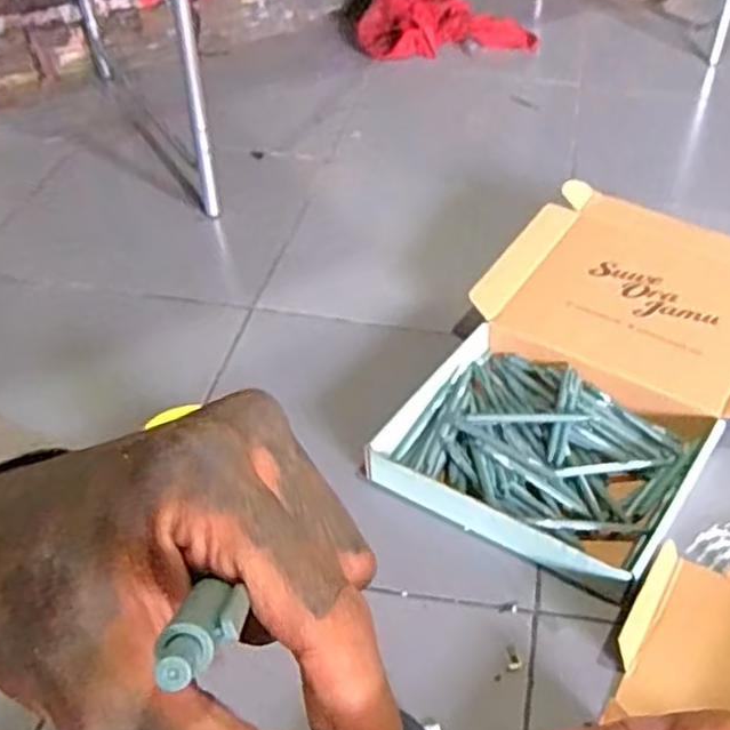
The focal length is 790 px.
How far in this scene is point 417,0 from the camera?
5.322ft

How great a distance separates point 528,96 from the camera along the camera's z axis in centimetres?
151.9

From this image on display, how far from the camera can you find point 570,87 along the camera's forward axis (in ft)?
5.04

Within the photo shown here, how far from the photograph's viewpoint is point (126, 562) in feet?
0.57

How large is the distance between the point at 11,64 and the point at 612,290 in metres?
1.08

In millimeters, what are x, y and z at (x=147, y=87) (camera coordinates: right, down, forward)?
(-355, -457, 1515)

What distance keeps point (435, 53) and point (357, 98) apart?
0.657 feet

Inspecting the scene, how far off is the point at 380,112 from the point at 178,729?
1445 mm

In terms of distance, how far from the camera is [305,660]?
0.17m

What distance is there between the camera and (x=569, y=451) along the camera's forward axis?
82.9 centimetres

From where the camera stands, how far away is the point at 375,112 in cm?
151.0

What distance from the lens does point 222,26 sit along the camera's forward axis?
1629mm

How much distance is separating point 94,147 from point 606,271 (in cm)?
85.0

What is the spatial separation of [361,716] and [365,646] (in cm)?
1.5

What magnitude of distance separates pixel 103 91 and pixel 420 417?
961 millimetres

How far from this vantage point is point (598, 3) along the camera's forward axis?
1.86 meters

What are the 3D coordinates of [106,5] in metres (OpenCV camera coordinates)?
(-0.411, -0.579, 1.502)

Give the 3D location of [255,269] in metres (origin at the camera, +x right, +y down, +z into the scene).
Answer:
(-0.143, -0.123, 1.181)
